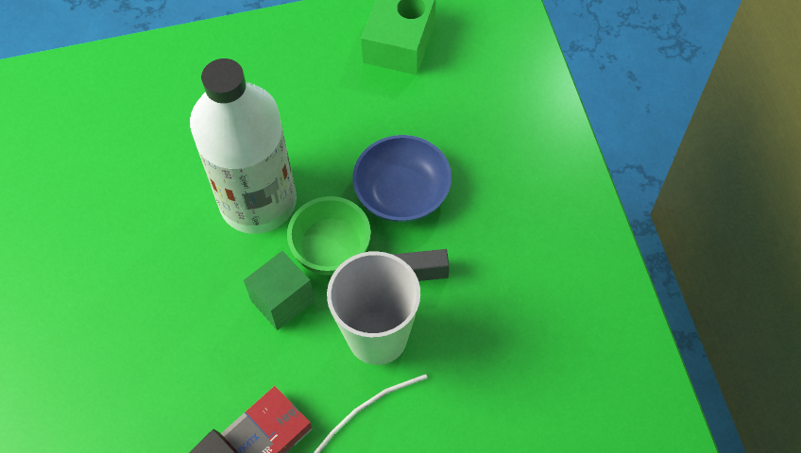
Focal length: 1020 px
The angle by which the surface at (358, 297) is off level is 83°.
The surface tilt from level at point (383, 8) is 0°.
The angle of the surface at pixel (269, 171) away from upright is 0°.
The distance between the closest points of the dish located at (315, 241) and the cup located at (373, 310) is 30 mm.
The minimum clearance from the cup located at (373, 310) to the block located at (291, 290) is 32 mm.
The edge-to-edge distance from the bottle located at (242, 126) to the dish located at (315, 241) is 11 mm.
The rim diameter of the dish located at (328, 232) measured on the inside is 61 mm.
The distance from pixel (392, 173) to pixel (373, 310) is 131 mm.
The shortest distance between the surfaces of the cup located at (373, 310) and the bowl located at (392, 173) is 69 mm.
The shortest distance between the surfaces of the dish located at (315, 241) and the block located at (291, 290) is 8 mm.
